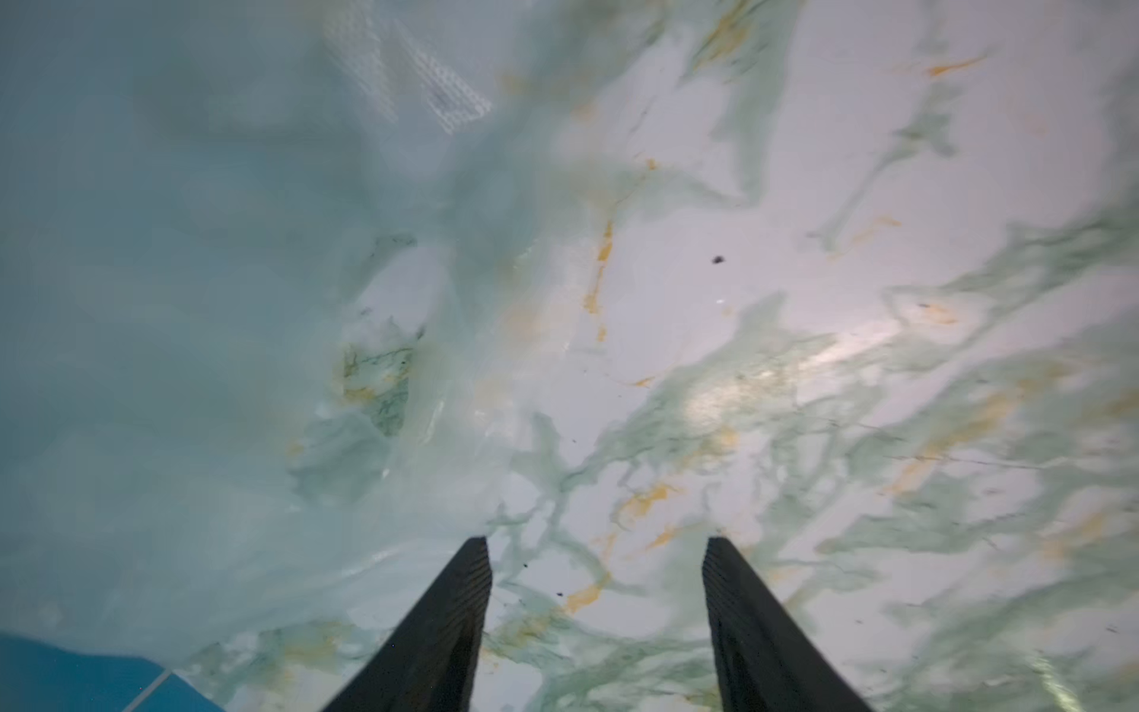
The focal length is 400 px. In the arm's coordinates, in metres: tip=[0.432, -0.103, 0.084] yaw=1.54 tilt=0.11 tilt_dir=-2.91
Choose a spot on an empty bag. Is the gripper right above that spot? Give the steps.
Empty bag: pixel (185, 320)
Spot straight below the gripper: (591, 412)
Offset right in the image ≈ -0.149 m
Offset up in the image ≈ 0.034 m
Image right, in the arm's axes = (cos(yaw), sin(yaw)) = (cos(1.54), sin(1.54)) = (0.031, 1.000)
Image up, in the arm's axes = (-sin(yaw), cos(yaw)) = (-1.000, 0.031)
Move = offset right * image right + offset up * image up = -0.149 * (0.031, 1.000) + 0.034 * (-1.000, 0.031) = (-0.039, -0.148) m
Target = tip + move = (0.432, -0.103) + (-0.039, -0.148) = (0.393, -0.251) m
Distance to move = sqrt((-0.039)^2 + (-0.148)^2) = 0.153 m
Lined up (within 0.02 m)? 0.153 >= 0.02, so no
